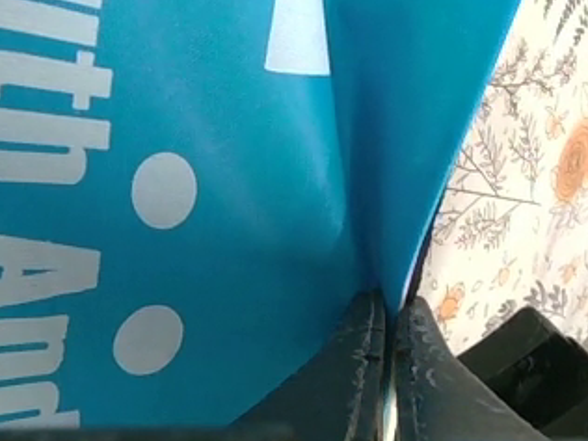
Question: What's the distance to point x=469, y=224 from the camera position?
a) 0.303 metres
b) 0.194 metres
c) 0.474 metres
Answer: a

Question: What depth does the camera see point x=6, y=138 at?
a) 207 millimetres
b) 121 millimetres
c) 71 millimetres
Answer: b

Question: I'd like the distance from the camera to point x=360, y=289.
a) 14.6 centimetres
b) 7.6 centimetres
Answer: a

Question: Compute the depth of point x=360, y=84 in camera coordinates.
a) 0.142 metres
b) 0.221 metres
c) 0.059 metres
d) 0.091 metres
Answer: a

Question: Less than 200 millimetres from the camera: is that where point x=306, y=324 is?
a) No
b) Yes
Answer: b

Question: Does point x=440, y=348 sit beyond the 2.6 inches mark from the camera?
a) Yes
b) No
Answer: a

